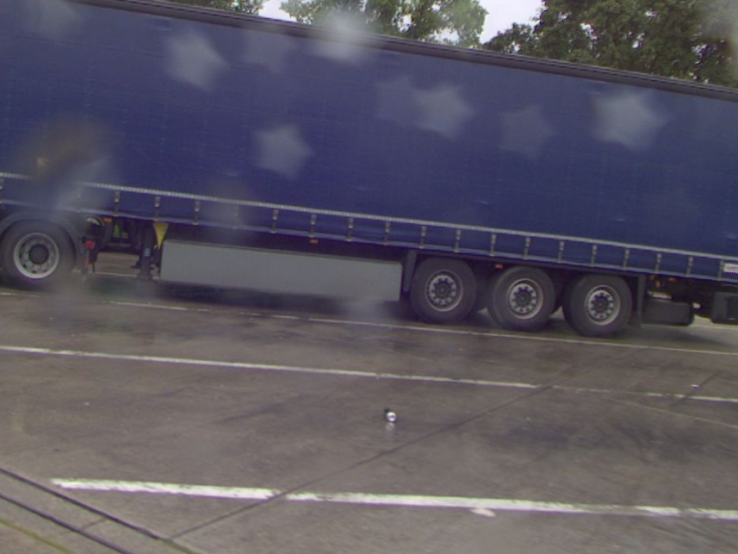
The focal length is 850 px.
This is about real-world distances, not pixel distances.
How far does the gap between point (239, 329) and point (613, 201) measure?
21.3ft

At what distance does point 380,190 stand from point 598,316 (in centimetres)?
407

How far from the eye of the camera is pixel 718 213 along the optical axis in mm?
13910

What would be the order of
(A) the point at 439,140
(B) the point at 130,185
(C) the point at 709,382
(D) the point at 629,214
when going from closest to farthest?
(C) the point at 709,382 → (B) the point at 130,185 → (A) the point at 439,140 → (D) the point at 629,214

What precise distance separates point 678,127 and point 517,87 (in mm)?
2725

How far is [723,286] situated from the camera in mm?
14754

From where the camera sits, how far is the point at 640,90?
13409 millimetres

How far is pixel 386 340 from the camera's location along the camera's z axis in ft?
34.9

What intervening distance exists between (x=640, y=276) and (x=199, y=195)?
23.1ft

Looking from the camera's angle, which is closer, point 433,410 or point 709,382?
point 709,382

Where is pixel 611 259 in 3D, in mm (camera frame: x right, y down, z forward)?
(3694, -271, 13493)

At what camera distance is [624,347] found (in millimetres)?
12817

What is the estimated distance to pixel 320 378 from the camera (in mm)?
7829

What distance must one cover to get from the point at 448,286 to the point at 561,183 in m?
2.30

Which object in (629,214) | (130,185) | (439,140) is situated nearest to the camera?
(130,185)

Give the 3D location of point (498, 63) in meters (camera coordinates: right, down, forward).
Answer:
(1.88, -3.03, 12.58)

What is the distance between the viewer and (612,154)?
1334 cm

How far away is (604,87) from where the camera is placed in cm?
1320

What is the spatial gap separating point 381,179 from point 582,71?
3450mm

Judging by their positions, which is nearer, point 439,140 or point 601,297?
point 439,140

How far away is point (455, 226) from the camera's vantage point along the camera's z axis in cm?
1270

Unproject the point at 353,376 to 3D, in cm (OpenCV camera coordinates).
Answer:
(-16, 92, 821)
